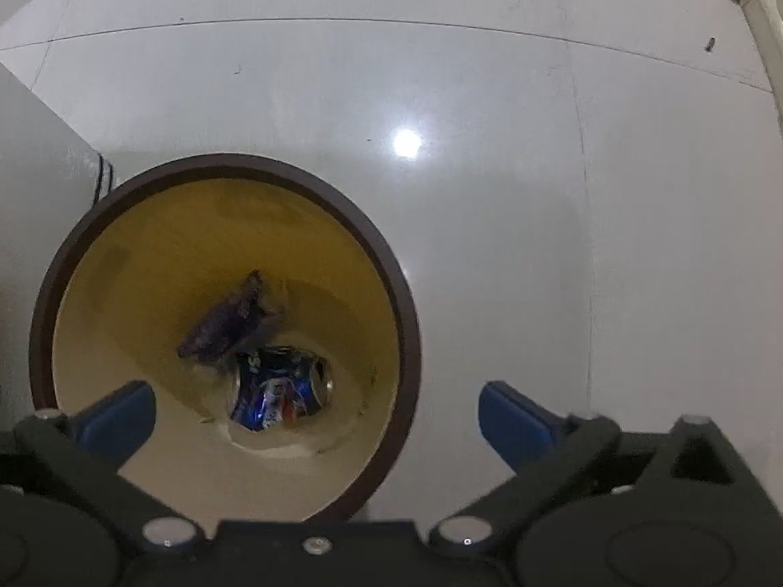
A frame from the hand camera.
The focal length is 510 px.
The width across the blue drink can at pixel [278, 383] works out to 10.1 centimeters.
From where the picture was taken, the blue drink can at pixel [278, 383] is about 48.5 centimeters away.
